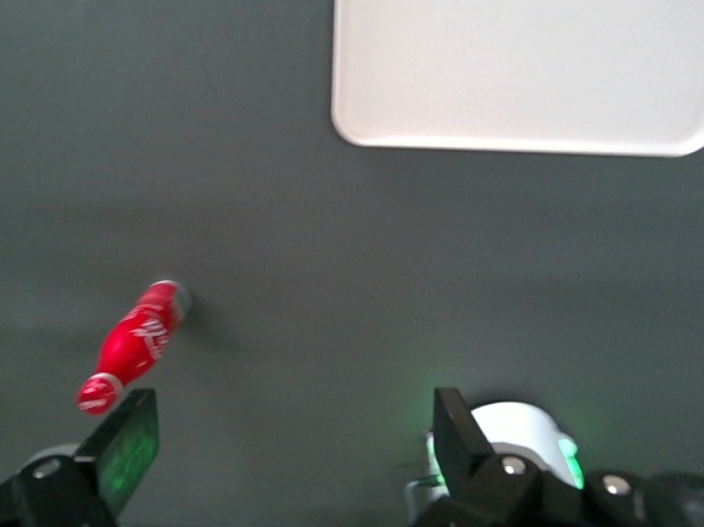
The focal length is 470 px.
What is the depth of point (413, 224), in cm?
50.9
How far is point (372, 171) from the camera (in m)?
0.486
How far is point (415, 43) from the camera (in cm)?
43.7
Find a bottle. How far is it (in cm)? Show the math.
Pixel: (137, 341)
Edge pixels: (112, 331), (152, 365)
Apparent span = sqrt((152 - 112)**2 + (365 - 331)**2) = 52 px
Physical span ~ 5.1 cm
Distance = focal length * physical span / apparent span = 470 * 5.1 / 52 = 46.1 cm
